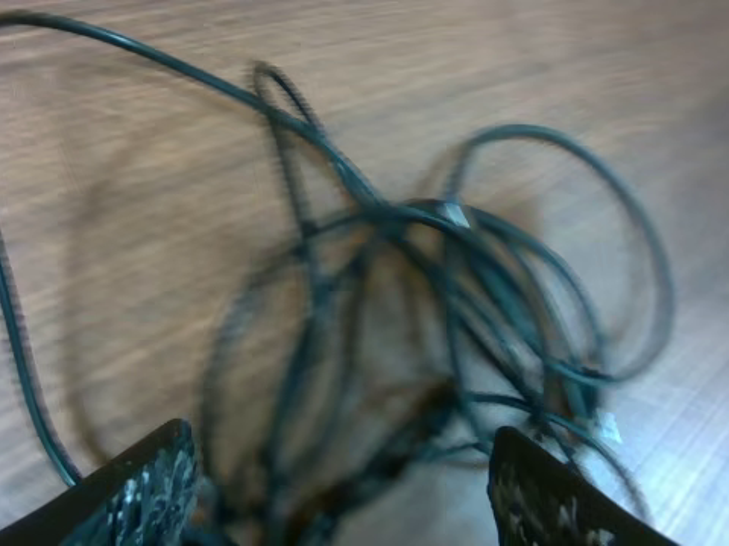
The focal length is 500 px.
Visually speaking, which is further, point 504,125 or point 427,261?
point 504,125

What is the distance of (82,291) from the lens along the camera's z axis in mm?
131

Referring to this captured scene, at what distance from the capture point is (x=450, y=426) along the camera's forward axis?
0.17 metres

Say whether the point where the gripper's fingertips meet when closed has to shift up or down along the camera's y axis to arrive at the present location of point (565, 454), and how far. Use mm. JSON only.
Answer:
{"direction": "down", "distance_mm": 36}

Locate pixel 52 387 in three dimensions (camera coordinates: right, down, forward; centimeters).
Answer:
(-8.0, 2.9, 12.3)

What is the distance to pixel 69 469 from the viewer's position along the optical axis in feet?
0.39

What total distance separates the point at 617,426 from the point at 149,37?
233 mm

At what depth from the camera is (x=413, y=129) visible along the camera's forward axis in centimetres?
19.8

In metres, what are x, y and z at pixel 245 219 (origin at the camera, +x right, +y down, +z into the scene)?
(-0.038, -0.017, 0.157)

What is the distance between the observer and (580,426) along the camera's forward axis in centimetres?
19.8

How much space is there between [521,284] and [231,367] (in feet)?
0.40

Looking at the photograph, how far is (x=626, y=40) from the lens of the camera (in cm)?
28.6

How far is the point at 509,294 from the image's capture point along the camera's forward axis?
0.623 ft

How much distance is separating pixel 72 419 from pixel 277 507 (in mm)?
61

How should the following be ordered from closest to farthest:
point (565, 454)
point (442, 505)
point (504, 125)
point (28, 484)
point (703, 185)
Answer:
point (28, 484) → point (442, 505) → point (565, 454) → point (504, 125) → point (703, 185)

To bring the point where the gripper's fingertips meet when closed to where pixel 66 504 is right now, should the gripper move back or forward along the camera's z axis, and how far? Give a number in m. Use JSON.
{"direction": "back", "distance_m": 0.036}

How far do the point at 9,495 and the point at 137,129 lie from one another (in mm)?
104

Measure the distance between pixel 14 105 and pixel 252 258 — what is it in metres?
0.08

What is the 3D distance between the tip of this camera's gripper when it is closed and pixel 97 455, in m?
0.07

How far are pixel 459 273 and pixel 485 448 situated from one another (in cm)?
6.4

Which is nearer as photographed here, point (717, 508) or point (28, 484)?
point (28, 484)

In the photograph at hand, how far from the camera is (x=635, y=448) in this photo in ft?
0.70

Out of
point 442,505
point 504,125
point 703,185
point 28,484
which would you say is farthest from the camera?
point 703,185

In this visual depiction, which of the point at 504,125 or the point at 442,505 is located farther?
the point at 504,125

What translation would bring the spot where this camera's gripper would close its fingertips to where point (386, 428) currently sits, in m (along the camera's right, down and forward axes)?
(0.011, 0.017, 0.067)

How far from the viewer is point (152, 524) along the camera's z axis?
76mm

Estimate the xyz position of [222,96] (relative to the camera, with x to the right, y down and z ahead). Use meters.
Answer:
(-0.048, -0.059, 0.163)
